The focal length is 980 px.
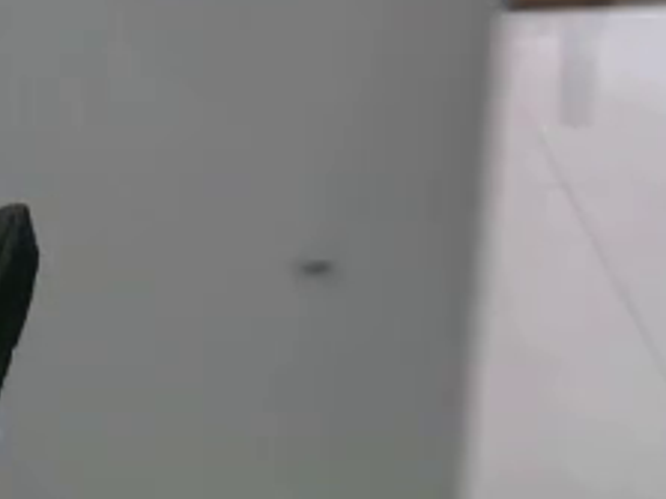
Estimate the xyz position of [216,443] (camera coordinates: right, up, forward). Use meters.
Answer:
(-0.051, -0.086, 0.428)

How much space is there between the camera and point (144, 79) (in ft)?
1.115

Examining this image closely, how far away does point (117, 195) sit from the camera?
35.8cm

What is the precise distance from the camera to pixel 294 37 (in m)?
0.344

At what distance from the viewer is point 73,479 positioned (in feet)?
1.372

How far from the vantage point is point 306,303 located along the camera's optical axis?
402mm

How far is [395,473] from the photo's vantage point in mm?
459

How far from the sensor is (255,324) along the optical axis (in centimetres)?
40.1

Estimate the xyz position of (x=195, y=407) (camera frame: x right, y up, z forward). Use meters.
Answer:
(-0.058, -0.067, 0.415)

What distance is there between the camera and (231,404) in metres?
0.418

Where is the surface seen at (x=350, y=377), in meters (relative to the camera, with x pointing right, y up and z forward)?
(0.009, -0.056, 0.425)

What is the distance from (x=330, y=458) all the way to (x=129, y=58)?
0.208 metres

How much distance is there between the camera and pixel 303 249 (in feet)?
1.275

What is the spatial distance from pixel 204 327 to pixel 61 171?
0.288 ft

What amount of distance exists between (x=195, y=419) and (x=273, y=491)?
59 millimetres

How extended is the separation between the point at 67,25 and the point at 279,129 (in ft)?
0.270
